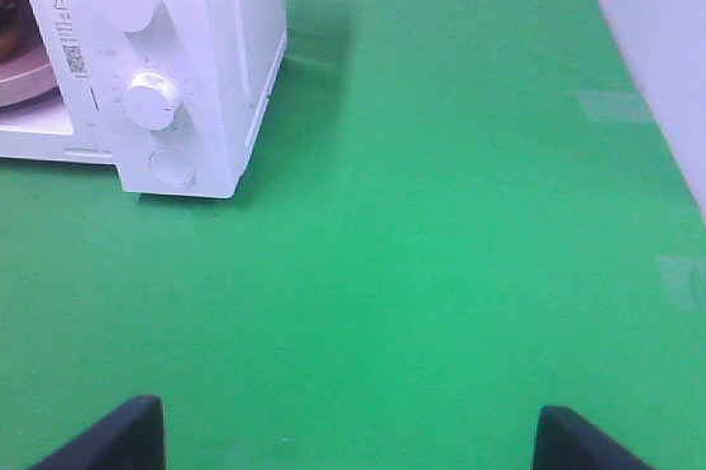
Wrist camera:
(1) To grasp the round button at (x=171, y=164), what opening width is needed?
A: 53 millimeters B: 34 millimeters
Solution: B
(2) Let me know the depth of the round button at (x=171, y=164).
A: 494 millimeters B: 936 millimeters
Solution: A
